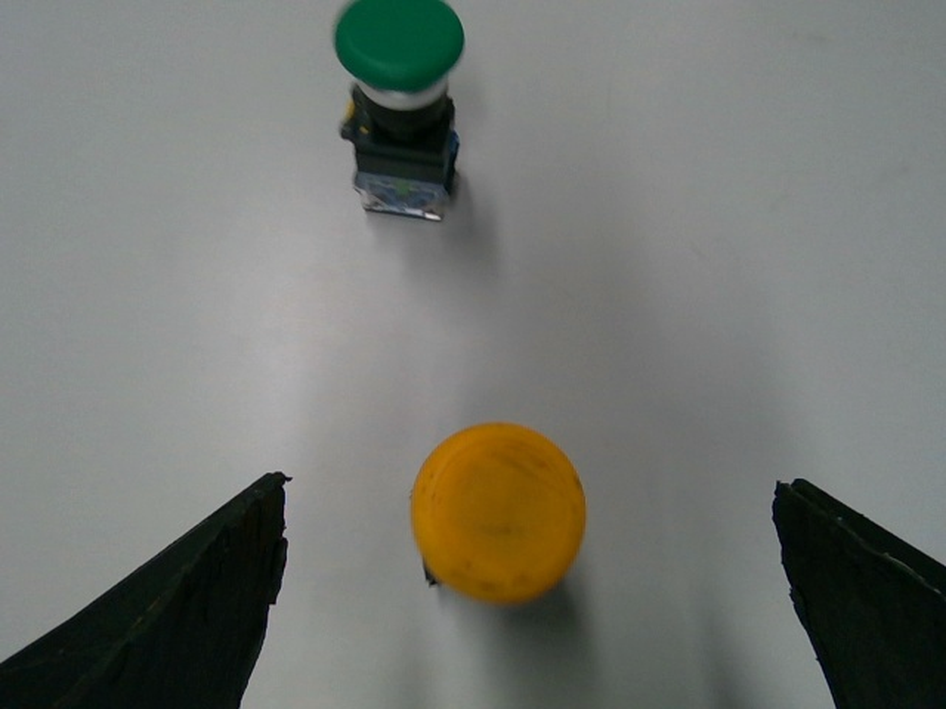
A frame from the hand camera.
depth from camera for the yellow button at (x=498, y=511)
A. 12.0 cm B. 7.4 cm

A

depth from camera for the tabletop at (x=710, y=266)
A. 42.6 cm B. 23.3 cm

B

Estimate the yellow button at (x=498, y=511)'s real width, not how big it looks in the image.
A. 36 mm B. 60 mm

A

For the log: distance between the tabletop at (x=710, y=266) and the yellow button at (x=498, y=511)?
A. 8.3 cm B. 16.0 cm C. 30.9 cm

B

